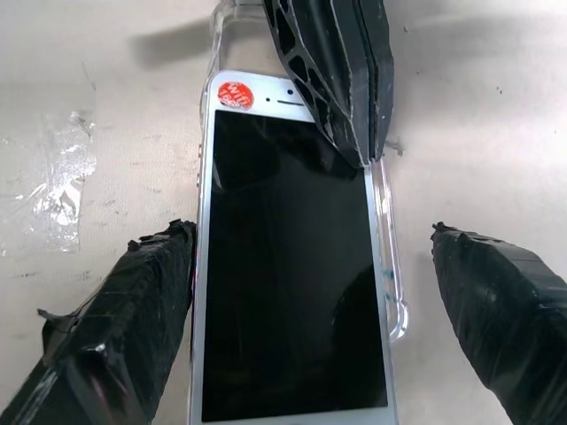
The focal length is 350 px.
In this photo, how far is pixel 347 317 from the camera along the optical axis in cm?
10.1

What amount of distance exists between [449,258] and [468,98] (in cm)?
7.8

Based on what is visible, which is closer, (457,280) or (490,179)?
(457,280)

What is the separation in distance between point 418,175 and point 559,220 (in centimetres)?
5.7

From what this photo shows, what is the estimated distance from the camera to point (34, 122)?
4.34 inches

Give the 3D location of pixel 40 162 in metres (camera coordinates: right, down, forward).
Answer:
(-0.075, -0.016, 0.108)

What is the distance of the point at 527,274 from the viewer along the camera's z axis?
6.5cm

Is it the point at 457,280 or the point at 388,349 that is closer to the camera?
the point at 457,280

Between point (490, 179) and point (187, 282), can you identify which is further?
point (490, 179)

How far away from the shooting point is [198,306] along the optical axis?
9.2cm

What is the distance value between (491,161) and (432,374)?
0.261 ft

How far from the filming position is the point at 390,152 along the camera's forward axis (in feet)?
0.407

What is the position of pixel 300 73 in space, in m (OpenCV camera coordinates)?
(0.007, -0.042, 0.106)

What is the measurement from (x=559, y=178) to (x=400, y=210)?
6.8 centimetres

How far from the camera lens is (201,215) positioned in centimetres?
10.2

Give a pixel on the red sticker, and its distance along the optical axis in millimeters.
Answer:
[235, 93], 118 millimeters

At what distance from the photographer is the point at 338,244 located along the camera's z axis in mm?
106

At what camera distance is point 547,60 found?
0.466 feet
